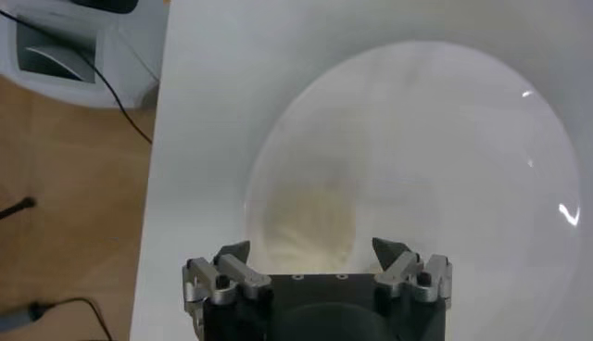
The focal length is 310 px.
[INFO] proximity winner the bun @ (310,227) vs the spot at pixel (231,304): spot at pixel (231,304)
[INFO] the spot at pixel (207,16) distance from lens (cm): 25.4
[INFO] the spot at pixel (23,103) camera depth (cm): 89.5
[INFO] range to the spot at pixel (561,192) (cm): 28.4
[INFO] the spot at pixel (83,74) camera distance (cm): 71.9
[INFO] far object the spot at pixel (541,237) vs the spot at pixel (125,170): spot at pixel (125,170)
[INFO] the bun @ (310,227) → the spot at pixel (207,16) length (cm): 20.1
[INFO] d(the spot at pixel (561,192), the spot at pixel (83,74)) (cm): 91.1
